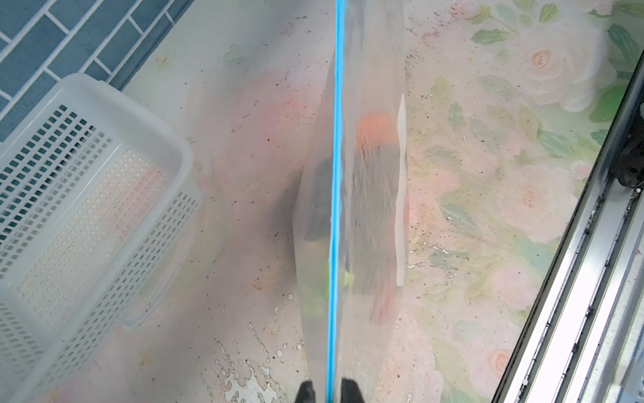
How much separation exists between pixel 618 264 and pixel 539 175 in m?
0.123

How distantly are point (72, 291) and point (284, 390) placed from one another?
327 mm

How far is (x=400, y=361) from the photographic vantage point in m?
0.338

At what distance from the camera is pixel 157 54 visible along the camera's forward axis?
569 mm

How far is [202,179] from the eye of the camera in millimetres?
467

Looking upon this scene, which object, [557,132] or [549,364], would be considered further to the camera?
[557,132]

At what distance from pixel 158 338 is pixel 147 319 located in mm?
31

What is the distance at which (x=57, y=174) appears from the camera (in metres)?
0.452

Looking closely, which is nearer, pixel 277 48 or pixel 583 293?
pixel 583 293

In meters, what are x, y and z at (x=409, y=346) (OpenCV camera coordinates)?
(0.101, 0.158, 0.342)

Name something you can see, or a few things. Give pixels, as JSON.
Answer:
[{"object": "zip-top bag", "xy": [371, 16]}, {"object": "food", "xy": [375, 129]}]

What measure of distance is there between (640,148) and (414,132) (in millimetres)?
261

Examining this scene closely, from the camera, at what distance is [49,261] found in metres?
0.447

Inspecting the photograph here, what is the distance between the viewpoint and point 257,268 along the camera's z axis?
404mm

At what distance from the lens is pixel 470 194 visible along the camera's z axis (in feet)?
1.279

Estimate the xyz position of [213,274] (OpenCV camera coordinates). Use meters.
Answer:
(-0.148, 0.095, 0.412)

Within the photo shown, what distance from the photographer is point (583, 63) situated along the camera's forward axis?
1.391 feet

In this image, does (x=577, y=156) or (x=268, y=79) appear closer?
(x=577, y=156)
